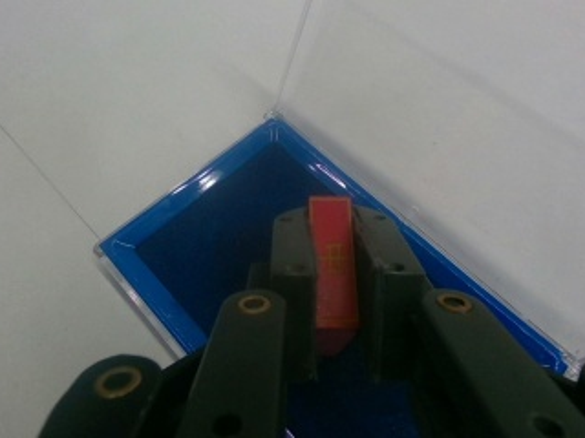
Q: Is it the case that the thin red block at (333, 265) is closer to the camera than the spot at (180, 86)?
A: Yes
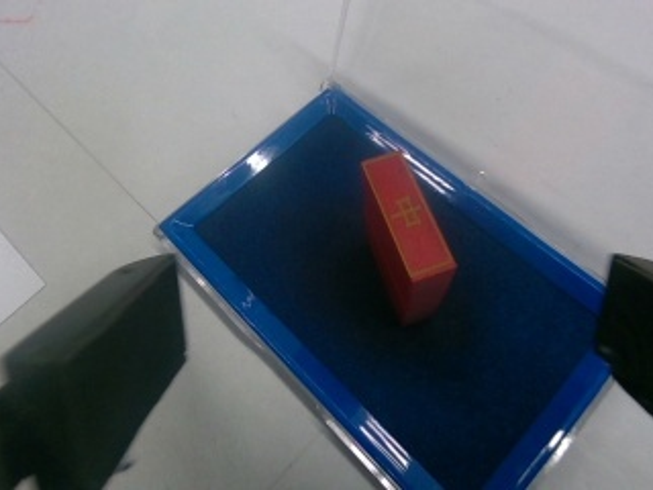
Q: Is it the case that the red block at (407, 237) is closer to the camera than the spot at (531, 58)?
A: Yes
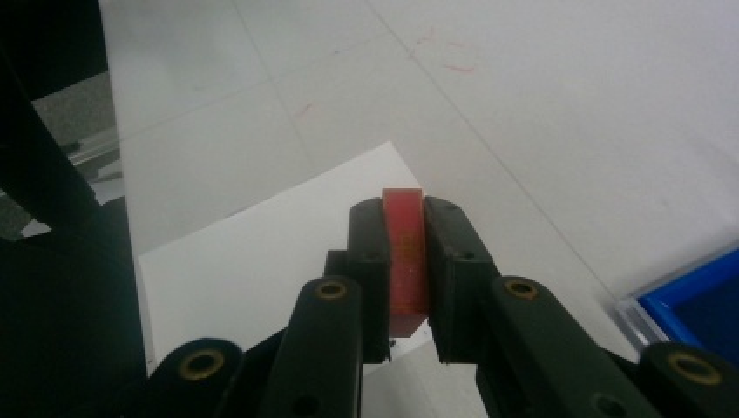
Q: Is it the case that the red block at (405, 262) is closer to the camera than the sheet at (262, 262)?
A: Yes
